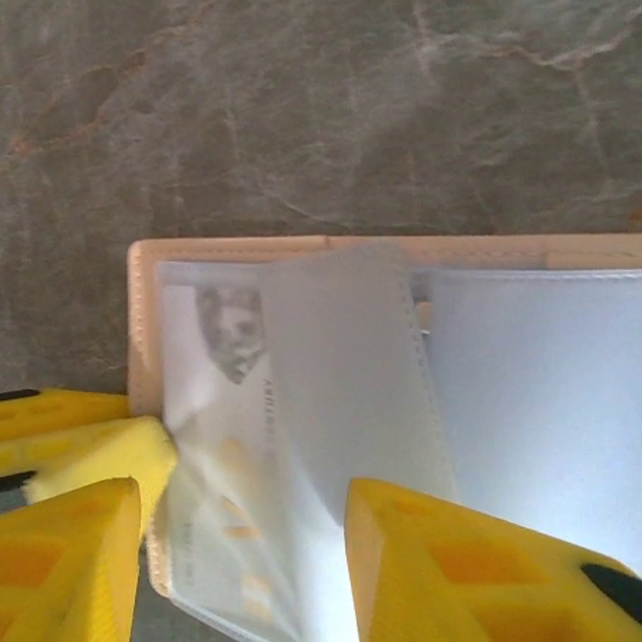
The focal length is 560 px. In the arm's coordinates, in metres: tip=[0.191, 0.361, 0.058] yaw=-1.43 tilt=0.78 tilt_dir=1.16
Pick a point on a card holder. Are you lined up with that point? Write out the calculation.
Card holder: at (564, 365)
Where the gripper would land if it went straight down: (311, 469)
Error right in the image ≈ 0.041 m
Error up in the image ≈ 0.024 m
Image right, in the arm's axes = (cos(yaw), sin(yaw)) = (cos(-1.43), sin(-1.43)) = (0.140, -0.990)
Image up, in the arm's axes = (-sin(yaw), cos(yaw)) = (0.990, 0.140)
Move = error right * image right + error up * image up = 0.041 * (0.140, -0.990) + 0.024 * (0.990, 0.140) = (0.030, -0.037) m
Goal = tip + move = (0.191, 0.361) + (0.030, -0.037) = (0.221, 0.324) m
Distance to move = sqrt(0.030^2 + (-0.037)^2) = 0.048 m
Lined up (within 0.02 m)? 0.048 >= 0.02, so no
